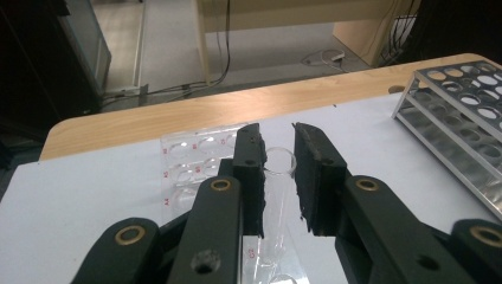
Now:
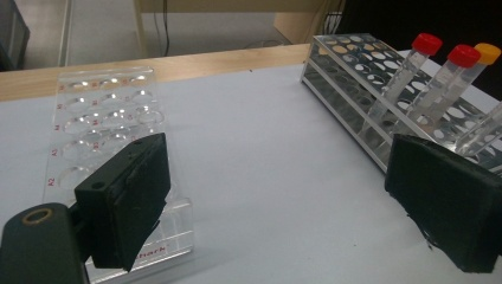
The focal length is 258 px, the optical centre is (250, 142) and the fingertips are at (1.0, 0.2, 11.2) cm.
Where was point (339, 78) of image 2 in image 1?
[450, 120]
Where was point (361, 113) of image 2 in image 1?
[487, 166]
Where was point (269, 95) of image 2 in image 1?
[359, 136]
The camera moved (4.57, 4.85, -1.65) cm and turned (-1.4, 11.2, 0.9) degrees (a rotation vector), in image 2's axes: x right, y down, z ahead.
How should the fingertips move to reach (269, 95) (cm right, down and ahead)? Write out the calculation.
In image 1: (359, 136)
Lens distortion: small
Without the rotation = (359, 136) rotated by (1.4, -11.2, -0.9) degrees = (303, 129)
Shift in x = 303 - 269 = 34 px
Pixels from centre = 303 - 250 = 53 px
Depth = (focal length * move right - pixels from centre * move ahead) / shift = (258 * 4.57 - 53 * (-1.65)) / 34 = (1179.06 - (-87.45)) / 34 = 1266.51 / 34 = 37.3 cm
Right of the camera = (x - centre x) * depth / focal length = (269 - 250) * 37.3 / 258 = 2.7 cm
Down from the camera = (y - centre y) * depth / focal length = (95 - 142) * 37.3 / 258 = -6.8 cm
From the fingertips = (right, down, depth) - fingertips = (2.7, -6.8, 37.3) - (1.0, 0.2, 11.2) = (1.7, -7.0, 26.1) cm
Is that point where the fingertips would close? no
